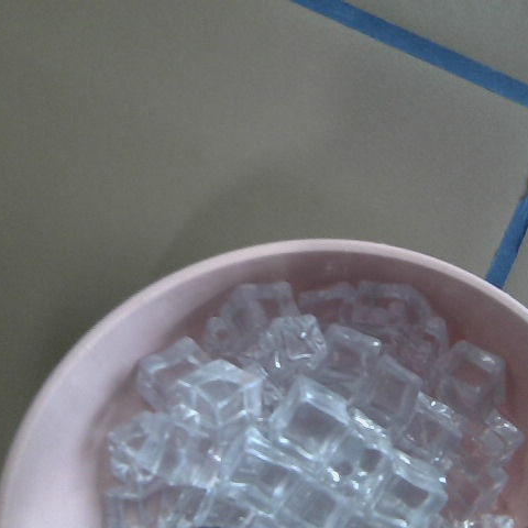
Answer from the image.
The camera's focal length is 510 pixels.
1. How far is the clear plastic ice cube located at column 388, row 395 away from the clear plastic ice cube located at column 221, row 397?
approx. 65mm
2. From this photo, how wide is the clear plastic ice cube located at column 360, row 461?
approx. 22mm
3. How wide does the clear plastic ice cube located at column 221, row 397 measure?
approx. 33mm
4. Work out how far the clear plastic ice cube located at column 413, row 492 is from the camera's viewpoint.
approx. 193mm
